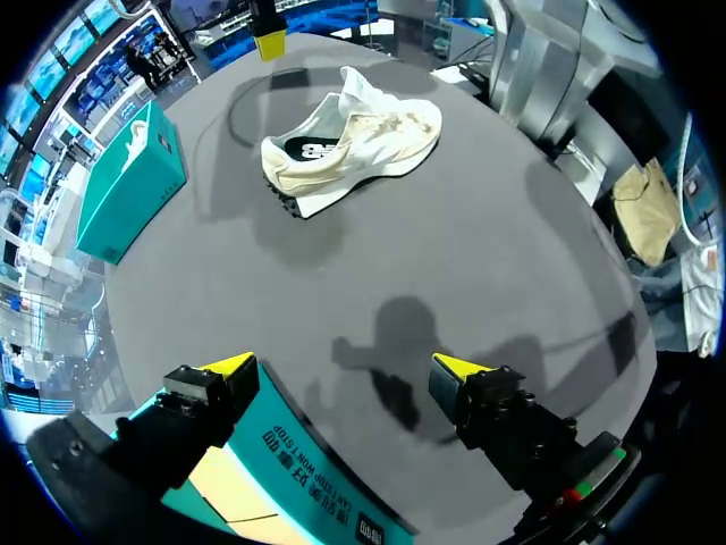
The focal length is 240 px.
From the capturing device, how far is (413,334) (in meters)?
0.275

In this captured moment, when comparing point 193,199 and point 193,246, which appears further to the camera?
point 193,199

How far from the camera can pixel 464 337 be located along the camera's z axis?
10.45 inches

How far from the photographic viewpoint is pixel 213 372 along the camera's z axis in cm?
6.9

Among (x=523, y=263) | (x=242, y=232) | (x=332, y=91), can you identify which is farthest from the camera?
(x=332, y=91)

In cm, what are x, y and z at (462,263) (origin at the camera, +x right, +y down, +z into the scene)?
(13.8, -1.0, 29.0)

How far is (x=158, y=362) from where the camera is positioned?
29.7cm

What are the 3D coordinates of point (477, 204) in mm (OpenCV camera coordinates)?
(177, -97, 309)

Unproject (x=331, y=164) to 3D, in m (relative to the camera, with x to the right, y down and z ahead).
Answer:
(-0.028, -0.126, 0.261)

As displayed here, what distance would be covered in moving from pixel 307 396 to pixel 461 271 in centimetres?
25.0

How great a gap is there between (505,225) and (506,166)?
12.2 cm

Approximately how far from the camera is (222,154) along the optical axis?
1.313ft

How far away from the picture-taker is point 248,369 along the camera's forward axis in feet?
0.299

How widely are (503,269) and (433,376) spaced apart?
248 millimetres

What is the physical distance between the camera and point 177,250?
0.350m

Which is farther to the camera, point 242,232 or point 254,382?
point 242,232

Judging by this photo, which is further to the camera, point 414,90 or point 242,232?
point 414,90

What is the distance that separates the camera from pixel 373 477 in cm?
22.6

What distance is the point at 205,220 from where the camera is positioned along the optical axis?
1.173 feet

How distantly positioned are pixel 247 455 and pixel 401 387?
0.187 meters

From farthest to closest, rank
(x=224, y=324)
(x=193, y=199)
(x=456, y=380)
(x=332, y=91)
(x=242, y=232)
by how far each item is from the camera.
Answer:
(x=332, y=91) > (x=193, y=199) > (x=242, y=232) > (x=224, y=324) > (x=456, y=380)

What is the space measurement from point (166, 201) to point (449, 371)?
574 millimetres

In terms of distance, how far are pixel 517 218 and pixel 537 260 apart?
70mm
